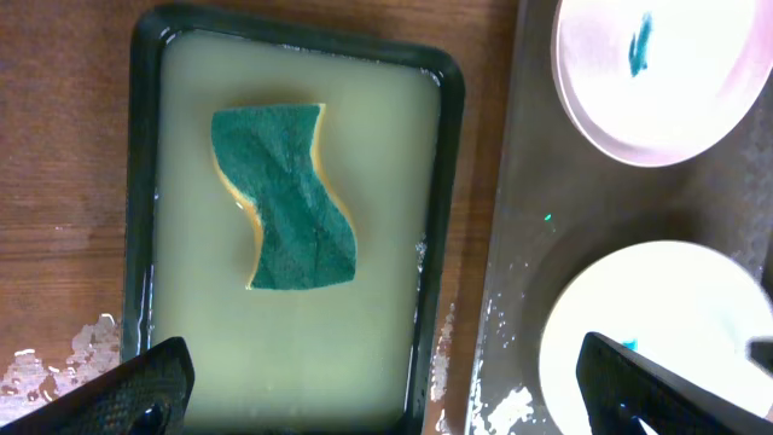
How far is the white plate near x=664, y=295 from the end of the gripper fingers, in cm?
Looks like 35.0 centimeters.

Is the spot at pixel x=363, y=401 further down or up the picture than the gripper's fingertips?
In the picture, the spot at pixel x=363, y=401 appears further down.

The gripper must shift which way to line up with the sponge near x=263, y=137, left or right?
The answer is left.

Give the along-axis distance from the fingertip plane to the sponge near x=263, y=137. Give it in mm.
Looks like 169 millimeters.

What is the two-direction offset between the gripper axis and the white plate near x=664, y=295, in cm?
Move 24.4 centimeters right and 14.0 centimeters down.

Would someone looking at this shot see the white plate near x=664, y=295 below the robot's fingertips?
No.

